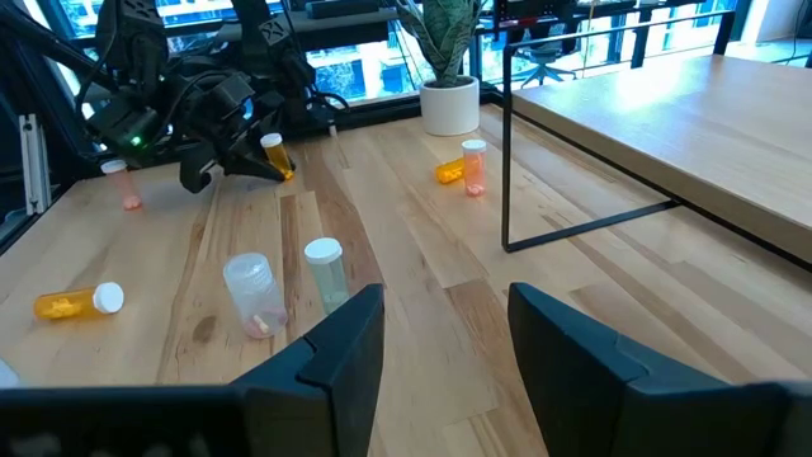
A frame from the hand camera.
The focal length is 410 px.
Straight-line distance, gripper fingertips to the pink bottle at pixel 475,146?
around 37 cm
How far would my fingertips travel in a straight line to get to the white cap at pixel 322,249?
around 22 cm
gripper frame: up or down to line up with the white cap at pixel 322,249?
down
